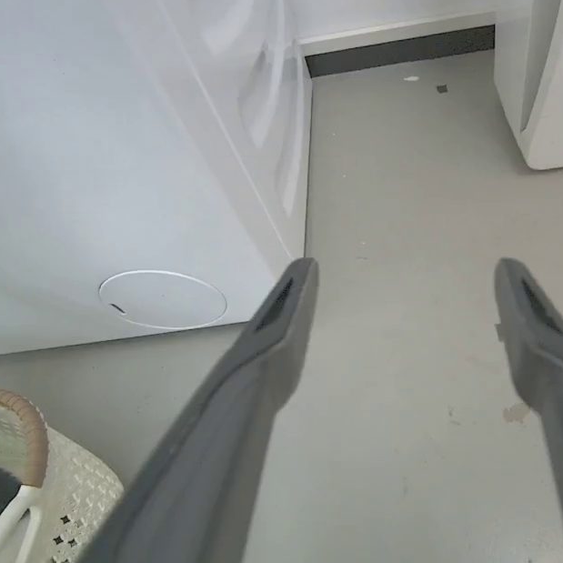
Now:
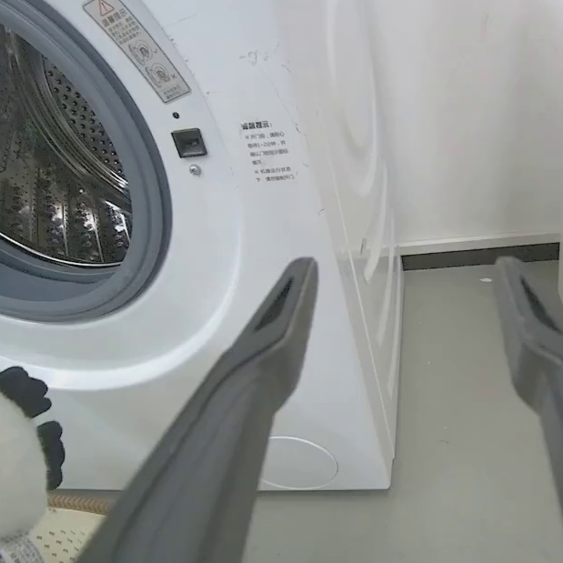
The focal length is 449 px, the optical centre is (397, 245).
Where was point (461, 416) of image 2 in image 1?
[382, 231]
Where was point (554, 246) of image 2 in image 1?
[489, 30]
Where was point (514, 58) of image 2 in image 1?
out of view
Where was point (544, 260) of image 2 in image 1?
[479, 50]
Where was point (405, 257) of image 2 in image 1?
[310, 58]
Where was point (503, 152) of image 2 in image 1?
out of view
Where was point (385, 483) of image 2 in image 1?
hidden
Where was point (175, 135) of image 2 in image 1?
out of view
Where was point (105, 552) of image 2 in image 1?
on the gripper
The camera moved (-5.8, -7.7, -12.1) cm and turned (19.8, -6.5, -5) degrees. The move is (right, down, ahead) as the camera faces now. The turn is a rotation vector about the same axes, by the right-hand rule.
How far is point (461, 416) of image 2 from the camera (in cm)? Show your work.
In image 1: (382, 231)
Lens distortion: small
Corrected for the turn = (382, 231) rotated by (-19.8, 6.5, 5) degrees = (428, 392)
Shift in x = 428 - 461 = -33 px
Pixels from centre = 428 - 397 = 31 px
Depth = (focal length · move right - pixels from centre · move ahead) / shift = (449 · (-5.8) - 31 · (-12.1)) / (-33) = (-2604.2 - (-375.1)) / (-33) = -2229.1 / (-33) = 67.5 cm
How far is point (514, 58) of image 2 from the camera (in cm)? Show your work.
In image 1: out of view, so can't triangulate
Depth by eye ≈ 76.9 cm
